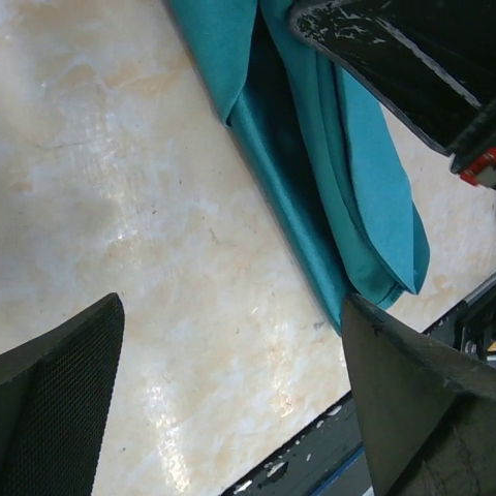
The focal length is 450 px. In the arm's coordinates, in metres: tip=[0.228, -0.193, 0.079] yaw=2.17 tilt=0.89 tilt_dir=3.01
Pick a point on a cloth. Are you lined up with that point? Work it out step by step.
Cloth: pixel (303, 116)
Where the gripper would land, going straight down: (138, 263)
Gap right in the picture ~ 0.078 m
Gap up in the picture ~ 0.064 m
Picture right, in the arm's axes = (cos(yaw), sin(yaw)) = (cos(2.17), sin(2.17)) = (-0.564, 0.826)
Picture up, in the arm's axes = (-sin(yaw), cos(yaw)) = (-0.826, -0.564)
Move = gap right * picture right + gap up * picture up = 0.078 * (-0.564, 0.826) + 0.064 * (-0.826, -0.564) = (-0.097, 0.028) m
Target = tip + move = (0.228, -0.193) + (-0.097, 0.028) = (0.131, -0.165) m
Length of the move = sqrt((-0.097)**2 + 0.028**2) = 0.101 m
Lined up (within 0.02 m)? 0.101 >= 0.02, so no
